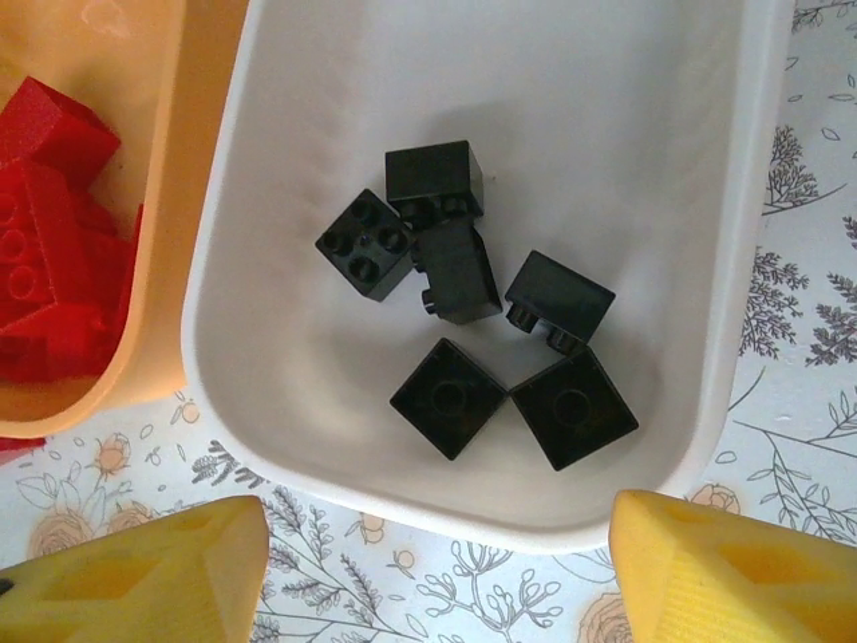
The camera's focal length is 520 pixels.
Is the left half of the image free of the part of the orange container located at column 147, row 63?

no

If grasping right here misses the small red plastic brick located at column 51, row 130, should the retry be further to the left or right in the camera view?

left

